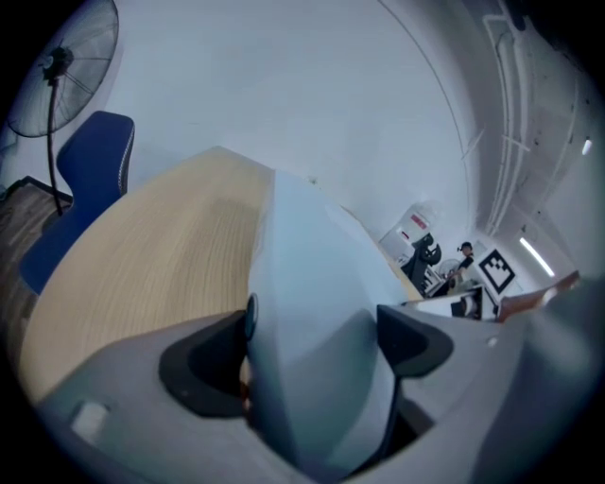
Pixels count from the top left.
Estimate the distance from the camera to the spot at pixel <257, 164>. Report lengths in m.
The depth at the spot at pixel <257, 164> is 0.645 meters.
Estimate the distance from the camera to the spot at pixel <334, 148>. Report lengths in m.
The depth at the spot at pixel <334, 148> is 0.749 meters.
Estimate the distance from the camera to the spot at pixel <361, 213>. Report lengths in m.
The depth at the spot at pixel <361, 213> is 1.142 meters.
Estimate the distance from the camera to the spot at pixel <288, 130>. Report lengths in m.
The depth at the spot at pixel <288, 130> is 0.628 meters.
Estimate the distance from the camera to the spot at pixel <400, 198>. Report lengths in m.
The depth at the spot at pixel <400, 198> is 1.147 meters.
